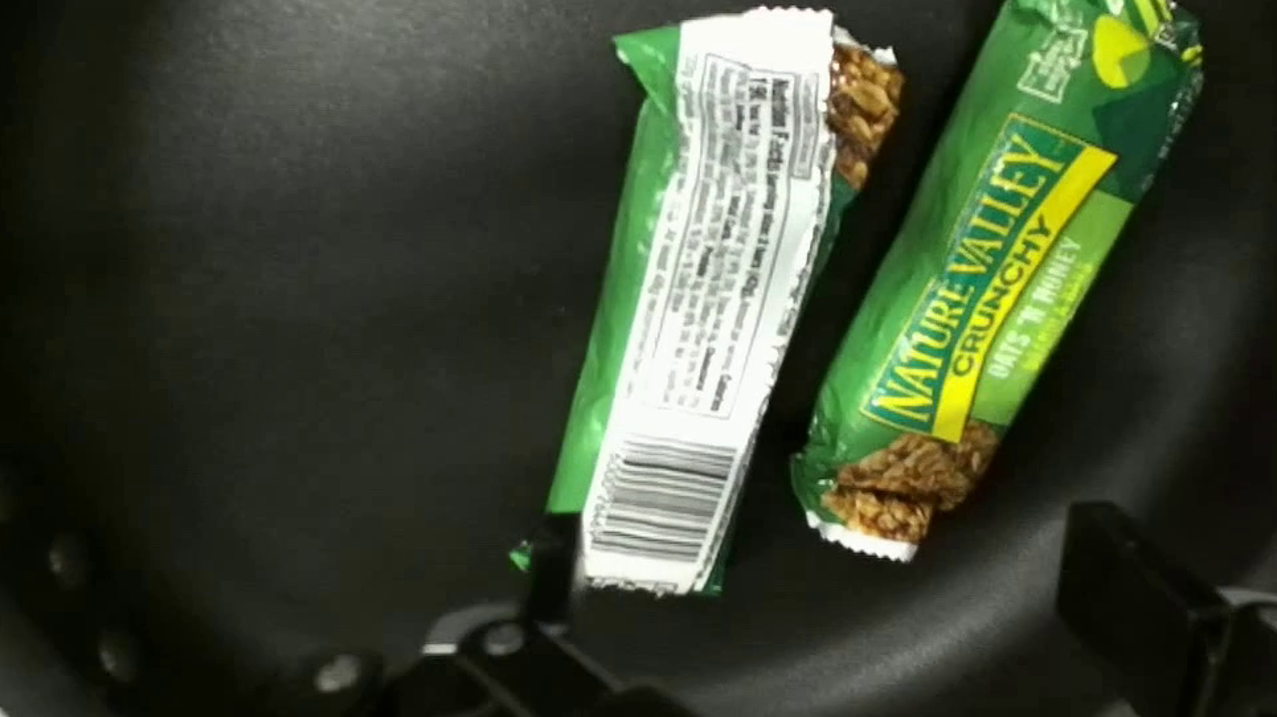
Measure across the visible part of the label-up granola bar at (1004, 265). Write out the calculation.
Real size ≈ 4.1 cm
Edge pixels: (904, 219), (1081, 301)
Size in the image = √((1081 - 904)² + (301 - 219)²) = 195 px
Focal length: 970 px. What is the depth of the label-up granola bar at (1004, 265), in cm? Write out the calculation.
Depth = focal length · real size / size in the image = 970 · 4.1 / 195 = 20.4 cm
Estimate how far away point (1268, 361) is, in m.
0.215
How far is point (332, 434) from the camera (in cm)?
20.8
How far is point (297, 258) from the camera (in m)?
0.189
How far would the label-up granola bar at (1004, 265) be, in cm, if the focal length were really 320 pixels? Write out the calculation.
Depth = focal length · real size / size in the image = 320 · 4.1 / 195 = 6.7 cm
